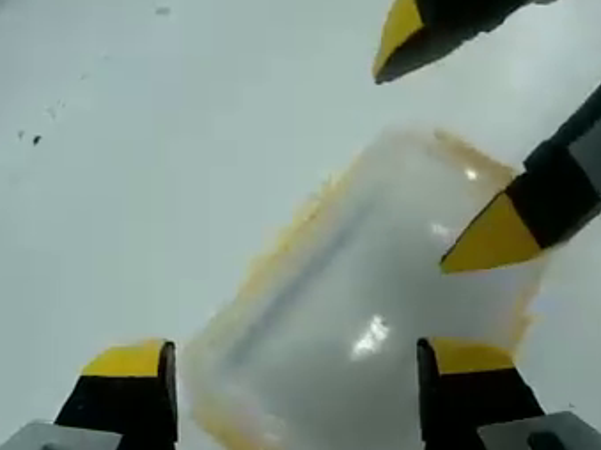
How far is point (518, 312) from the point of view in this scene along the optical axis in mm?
209

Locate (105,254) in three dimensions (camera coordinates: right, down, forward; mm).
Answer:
(-148, 27, 259)

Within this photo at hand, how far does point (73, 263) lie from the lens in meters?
0.259

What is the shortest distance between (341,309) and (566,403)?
169 millimetres

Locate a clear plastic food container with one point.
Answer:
(357,318)

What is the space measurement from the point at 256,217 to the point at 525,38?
0.316 meters

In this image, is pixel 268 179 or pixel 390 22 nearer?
pixel 390 22

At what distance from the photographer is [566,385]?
184 mm

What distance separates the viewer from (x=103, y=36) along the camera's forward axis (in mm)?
373

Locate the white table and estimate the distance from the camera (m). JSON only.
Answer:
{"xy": [55, 185], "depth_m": 0.291}

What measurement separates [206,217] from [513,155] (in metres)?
0.234

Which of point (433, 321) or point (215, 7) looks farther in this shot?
point (215, 7)

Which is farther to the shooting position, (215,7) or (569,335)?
(215,7)

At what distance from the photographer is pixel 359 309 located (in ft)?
0.741

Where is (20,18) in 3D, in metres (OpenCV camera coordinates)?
(-0.514, -0.349, 0.461)

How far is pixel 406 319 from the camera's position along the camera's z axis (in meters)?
0.219

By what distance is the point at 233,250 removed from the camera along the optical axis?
0.250 m

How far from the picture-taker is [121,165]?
29.0 centimetres

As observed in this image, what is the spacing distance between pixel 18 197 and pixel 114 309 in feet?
0.565
